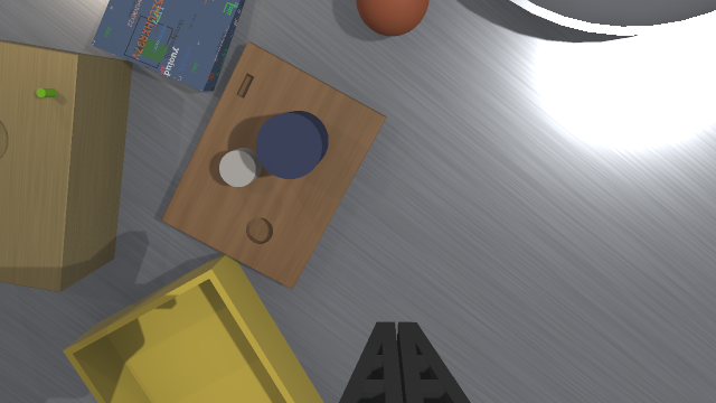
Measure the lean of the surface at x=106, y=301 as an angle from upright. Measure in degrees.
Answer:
90
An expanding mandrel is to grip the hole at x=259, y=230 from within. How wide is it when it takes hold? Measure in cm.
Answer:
1.6
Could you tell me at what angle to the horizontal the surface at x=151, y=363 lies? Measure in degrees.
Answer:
0
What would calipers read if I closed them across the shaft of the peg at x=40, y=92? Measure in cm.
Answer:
0.4
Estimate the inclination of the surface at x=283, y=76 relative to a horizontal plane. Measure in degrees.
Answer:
0
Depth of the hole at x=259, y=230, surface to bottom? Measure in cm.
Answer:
0.7
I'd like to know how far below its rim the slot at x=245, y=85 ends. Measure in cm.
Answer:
0.5
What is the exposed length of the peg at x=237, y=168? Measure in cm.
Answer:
1.6
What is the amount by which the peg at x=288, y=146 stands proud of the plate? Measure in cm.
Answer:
3.9
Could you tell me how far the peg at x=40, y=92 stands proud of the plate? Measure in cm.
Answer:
1.0
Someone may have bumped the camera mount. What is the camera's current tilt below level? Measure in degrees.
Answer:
79
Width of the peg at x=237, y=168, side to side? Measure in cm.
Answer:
2.1
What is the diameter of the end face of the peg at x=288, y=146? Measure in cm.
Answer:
3.4
